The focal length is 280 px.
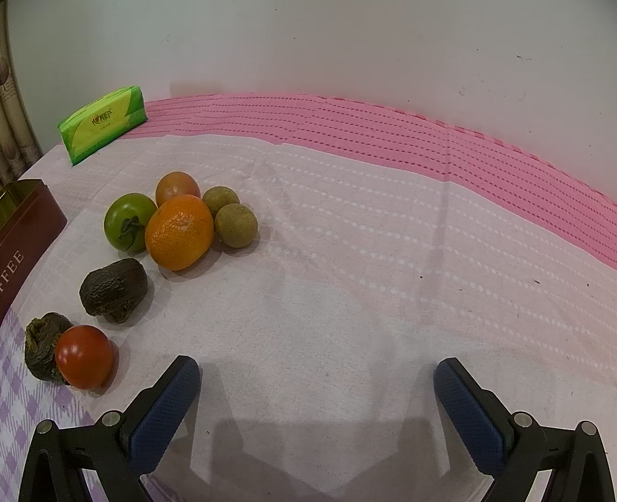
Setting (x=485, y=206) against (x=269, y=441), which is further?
(x=485, y=206)

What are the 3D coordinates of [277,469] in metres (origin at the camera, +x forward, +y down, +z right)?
(0.080, 0.080, -0.012)

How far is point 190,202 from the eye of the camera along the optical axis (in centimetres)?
13.3

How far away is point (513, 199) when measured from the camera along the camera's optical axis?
0.622 feet

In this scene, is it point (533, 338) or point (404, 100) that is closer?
point (533, 338)

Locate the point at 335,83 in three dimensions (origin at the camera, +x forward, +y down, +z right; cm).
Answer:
(31.0, -21.6, 3.2)

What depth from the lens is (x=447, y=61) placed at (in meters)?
0.236

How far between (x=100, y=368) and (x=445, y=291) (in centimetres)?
17.5

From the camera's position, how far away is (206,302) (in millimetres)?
130

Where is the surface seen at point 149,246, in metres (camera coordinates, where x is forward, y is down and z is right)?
(0.128, -0.004, -0.082)

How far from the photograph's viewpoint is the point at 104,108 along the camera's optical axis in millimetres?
269

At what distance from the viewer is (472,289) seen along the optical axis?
132 millimetres

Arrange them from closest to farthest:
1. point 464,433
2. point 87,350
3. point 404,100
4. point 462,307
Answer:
point 464,433 < point 87,350 < point 462,307 < point 404,100

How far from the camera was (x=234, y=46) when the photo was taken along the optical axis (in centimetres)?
31.1

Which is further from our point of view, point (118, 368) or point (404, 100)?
point (404, 100)

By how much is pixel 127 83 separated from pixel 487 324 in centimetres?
65.9

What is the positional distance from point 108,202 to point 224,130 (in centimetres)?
13.7

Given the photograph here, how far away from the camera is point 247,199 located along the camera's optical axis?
18.3cm

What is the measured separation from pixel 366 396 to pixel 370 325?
0.107 ft

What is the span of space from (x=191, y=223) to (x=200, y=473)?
112 millimetres

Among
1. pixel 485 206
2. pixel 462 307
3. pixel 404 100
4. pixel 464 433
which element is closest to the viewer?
pixel 464 433

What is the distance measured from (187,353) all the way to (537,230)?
0.253 meters

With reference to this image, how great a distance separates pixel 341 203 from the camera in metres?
0.178
